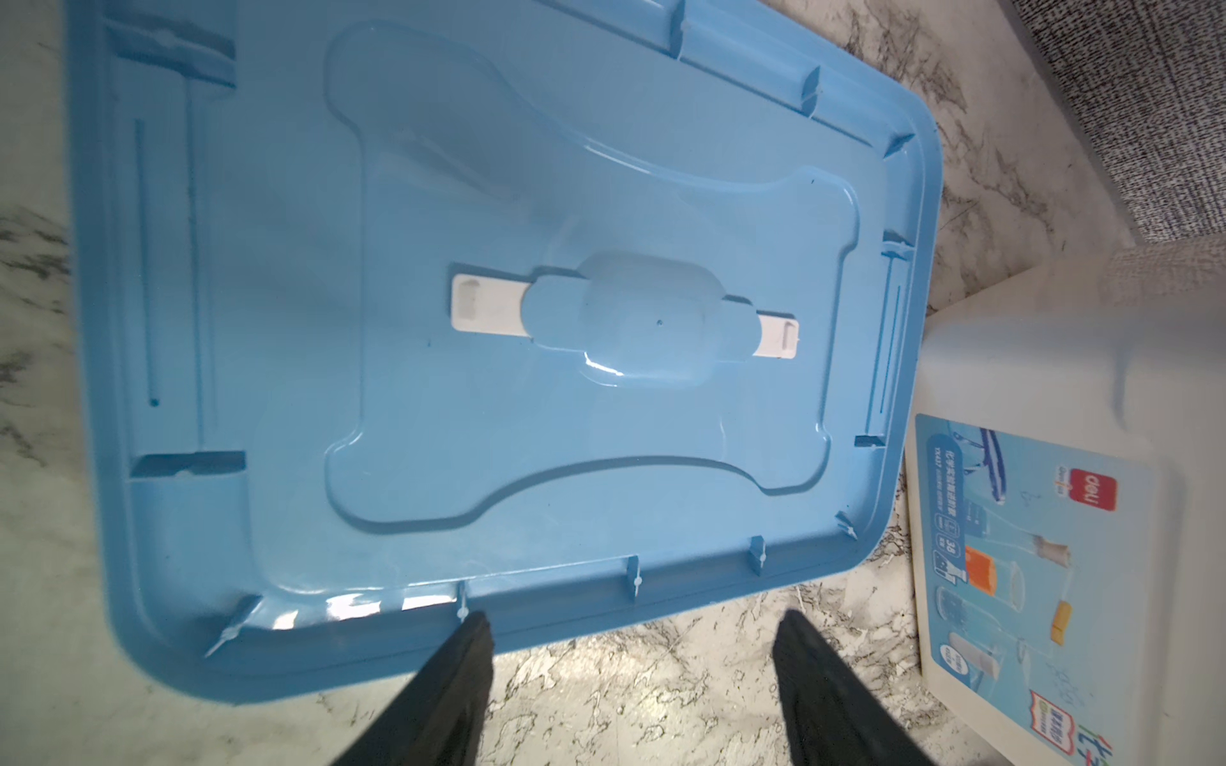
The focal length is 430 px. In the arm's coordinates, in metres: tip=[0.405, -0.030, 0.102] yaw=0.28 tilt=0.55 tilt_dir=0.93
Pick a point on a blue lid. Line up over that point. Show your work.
Blue lid: pixel (531, 331)
Where the gripper would land: (529, 496)
Gap right in the image ≈ 0.003 m
Gap up in the image ≈ 0.062 m
Image right, in the arm's axes = (cos(yaw), sin(yaw)) = (cos(0.28), sin(0.28)) = (0.961, 0.276)
Image up, in the arm's axes = (-sin(yaw), cos(yaw)) = (-0.276, 0.961)
Move = gap right × image right + gap up × image up = 0.003 × (0.961, 0.276) + 0.062 × (-0.276, 0.961) = (-0.014, 0.060) m
Goal = tip + move = (0.405, -0.030) + (-0.014, 0.060) = (0.391, 0.030) m
Length of the move = √((-0.014)² + 0.060²) = 0.062 m
Lined up before the move (within 0.02 m)? 0.062 ≥ 0.02, so no
